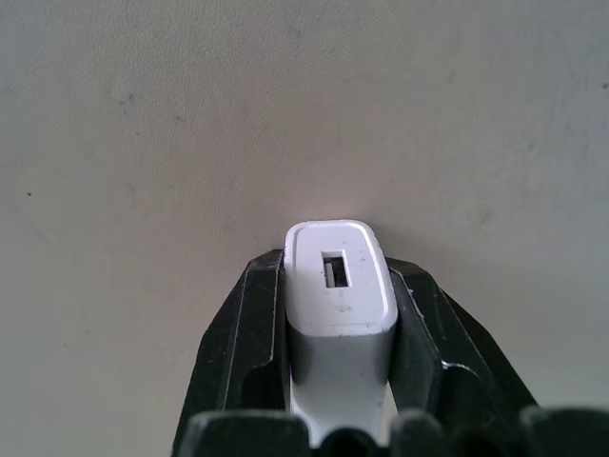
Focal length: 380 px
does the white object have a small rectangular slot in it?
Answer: yes, it does
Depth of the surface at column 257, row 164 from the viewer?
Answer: 3.7 in.
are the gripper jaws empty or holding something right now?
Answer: holding something
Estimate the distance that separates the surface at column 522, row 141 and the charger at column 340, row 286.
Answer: 2.3 in.
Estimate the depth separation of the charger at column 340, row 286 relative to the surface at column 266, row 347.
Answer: 0.9 in.
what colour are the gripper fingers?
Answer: black
